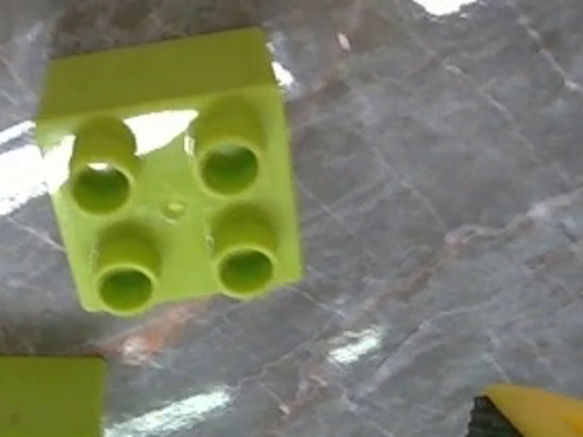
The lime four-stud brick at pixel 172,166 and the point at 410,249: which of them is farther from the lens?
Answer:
point at 410,249
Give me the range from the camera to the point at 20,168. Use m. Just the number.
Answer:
0.123
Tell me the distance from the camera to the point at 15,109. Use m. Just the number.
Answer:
0.117
